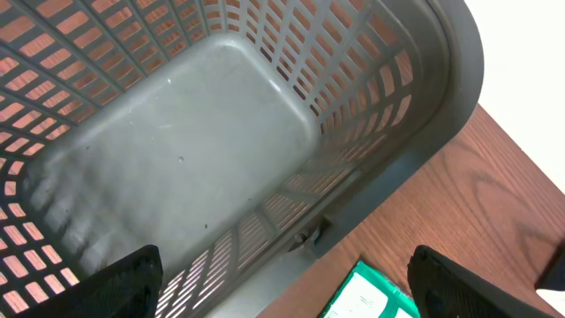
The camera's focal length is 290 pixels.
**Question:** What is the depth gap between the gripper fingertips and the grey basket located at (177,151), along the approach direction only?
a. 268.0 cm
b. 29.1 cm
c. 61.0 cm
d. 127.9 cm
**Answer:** b

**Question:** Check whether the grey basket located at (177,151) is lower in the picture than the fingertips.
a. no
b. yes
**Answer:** a

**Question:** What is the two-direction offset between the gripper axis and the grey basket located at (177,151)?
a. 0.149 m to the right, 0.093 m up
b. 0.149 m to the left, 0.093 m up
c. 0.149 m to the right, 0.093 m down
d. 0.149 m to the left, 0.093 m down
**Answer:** d

